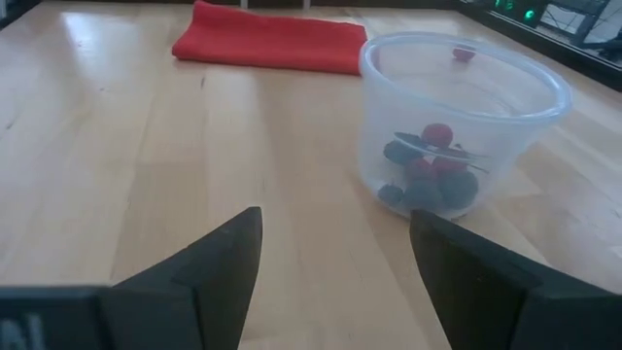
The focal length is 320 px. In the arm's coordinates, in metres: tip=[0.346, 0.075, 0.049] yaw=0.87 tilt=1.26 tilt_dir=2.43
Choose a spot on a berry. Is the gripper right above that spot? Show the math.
Berry: at (437, 135)
Going straight down, the gripper lands at: (328, 322)
Error right in the image ≈ 0.051 m
Error up in the image ≈ 0.060 m
Image right, in the arm's axes = (cos(yaw), sin(yaw)) = (cos(0.87), sin(0.87)) = (0.645, 0.764)
Image up, in the arm's axes = (-sin(yaw), cos(yaw)) = (-0.764, 0.645)
Move = error right × image right + error up × image up = 0.051 × (0.645, 0.764) + 0.060 × (-0.764, 0.645) = (-0.013, 0.078) m
New position = tip + move = (0.346, 0.075) + (-0.013, 0.078) = (0.333, 0.153) m
Distance to move = √((-0.013)² + 0.078²) = 0.079 m
Lined up (within 0.02 m)? 0.079 ≥ 0.02, so no
